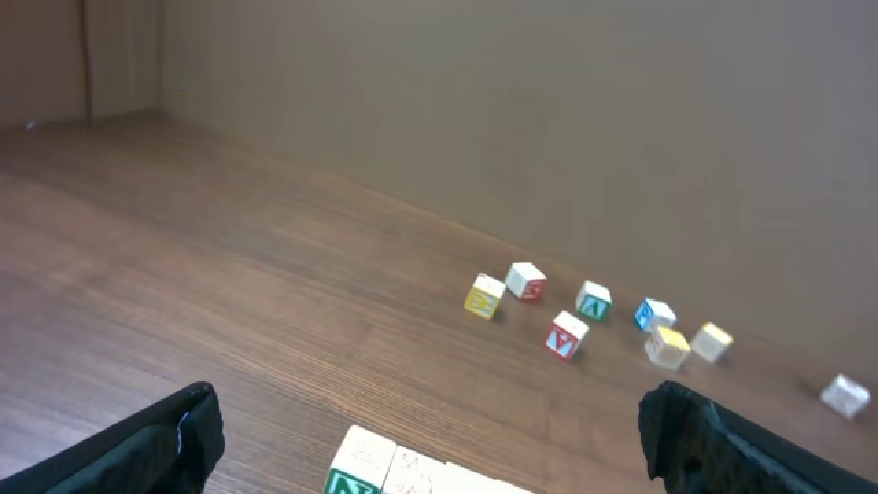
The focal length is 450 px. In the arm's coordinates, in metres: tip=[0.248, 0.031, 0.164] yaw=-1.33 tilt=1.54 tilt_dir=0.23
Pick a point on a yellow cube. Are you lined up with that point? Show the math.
Yellow cube: pixel (486, 292)
Spot straight below the gripper: below the image
Error right in the image ≈ 0.098 m
Error up in the image ≈ 0.301 m
Image right, in the arm's axes = (cos(yaw), sin(yaw)) = (cos(-1.33), sin(-1.33)) = (0.238, -0.971)
Image up, in the arm's axes = (-sin(yaw), cos(yaw)) = (0.971, 0.238)
Move = error right · image right + error up · image up = 0.098 · (0.238, -0.971) + 0.301 · (0.971, 0.238) = (0.316, -0.024) m
Target = tip + move = (0.248, 0.031) + (0.316, -0.024) = (0.564, 0.007) m
Distance to move = √(0.316² + (-0.024)²) = 0.317 m
Lined up (within 0.02 m)? 0.317 ≥ 0.02, so no
